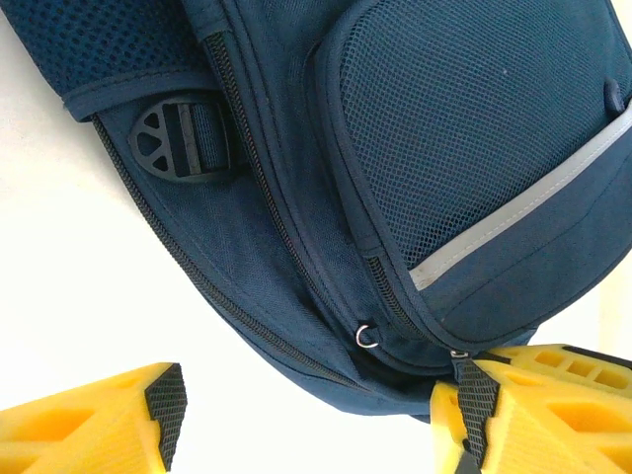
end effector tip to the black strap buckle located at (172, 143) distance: 9 cm
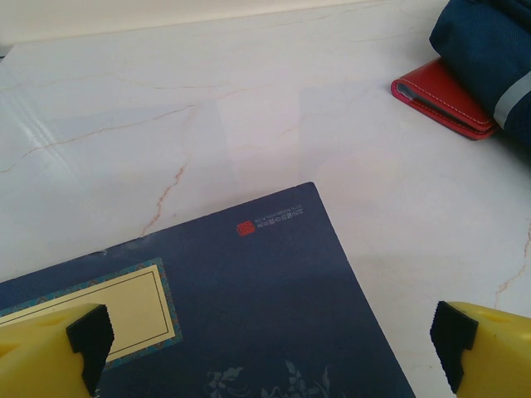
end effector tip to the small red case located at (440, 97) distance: 21 cm
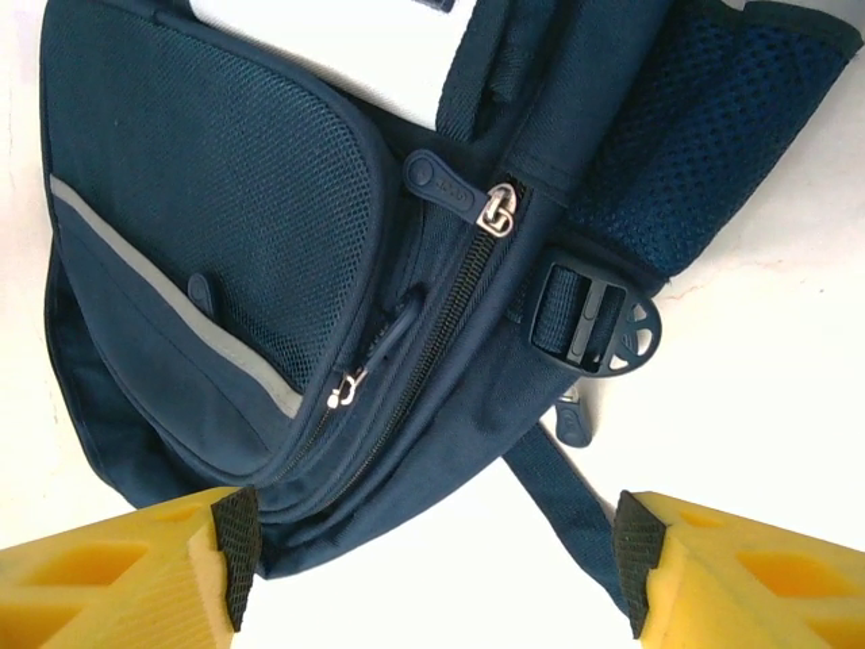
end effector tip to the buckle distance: 8 cm
